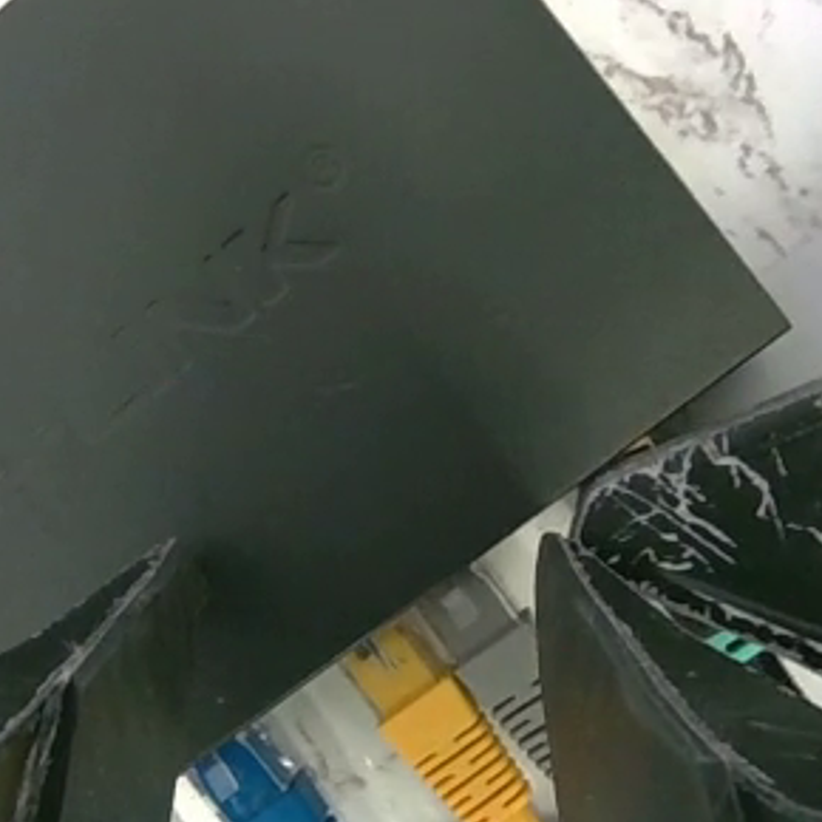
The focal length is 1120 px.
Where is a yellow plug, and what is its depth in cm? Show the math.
Pixel: (435, 724)
Edge pixels: (443, 797), (504, 747)
Size in pixels = sqrt((504 - 443)^2 + (797 - 747)^2) = 79 px
Actual size ≈ 1.2 cm
Distance = focal length * actual size / size in pixels = 1120 * 1.2 / 79 = 17.0 cm
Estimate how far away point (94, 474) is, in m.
0.15
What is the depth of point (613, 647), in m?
0.10
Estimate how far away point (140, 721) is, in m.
0.11
